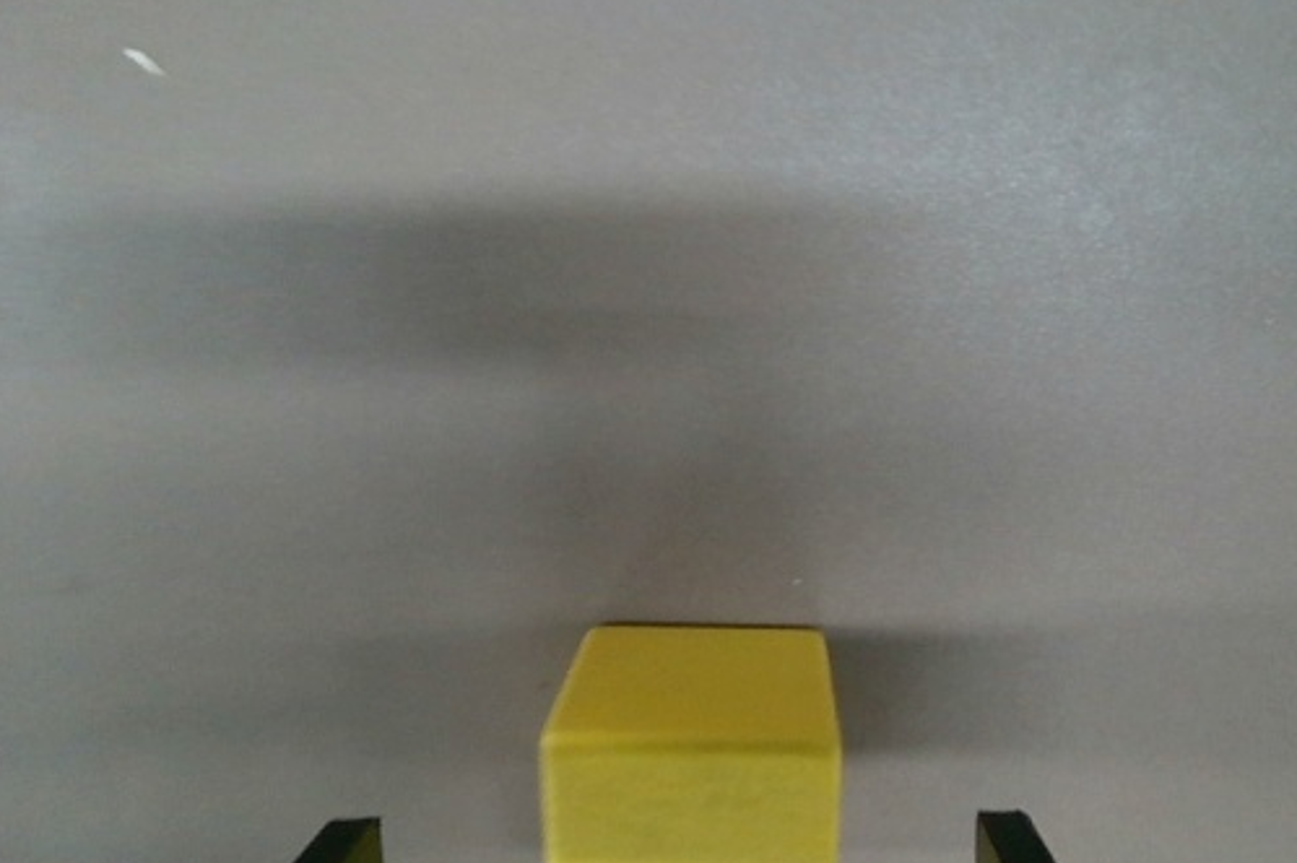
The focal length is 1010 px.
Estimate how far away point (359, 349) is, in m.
0.202
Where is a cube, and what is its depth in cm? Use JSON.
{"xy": [690, 807], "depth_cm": 16.8}
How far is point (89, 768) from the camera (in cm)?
22.4
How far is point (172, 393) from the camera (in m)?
0.205
